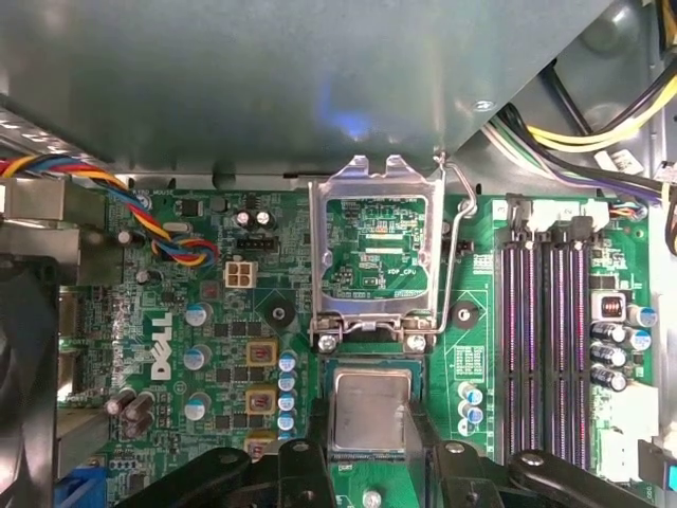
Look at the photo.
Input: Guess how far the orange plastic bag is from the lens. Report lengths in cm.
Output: No orange plastic bag in view, so I can't say.
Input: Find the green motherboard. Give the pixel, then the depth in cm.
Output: (x=213, y=350), 16.8 centimeters
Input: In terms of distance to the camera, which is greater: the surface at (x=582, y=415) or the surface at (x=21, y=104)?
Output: the surface at (x=582, y=415)
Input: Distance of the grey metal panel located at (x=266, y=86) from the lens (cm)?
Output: roughly 9.7 centimeters
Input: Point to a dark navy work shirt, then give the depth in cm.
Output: I don't see the dark navy work shirt anywhere in the frame.
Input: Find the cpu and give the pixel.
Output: (x=370, y=411)
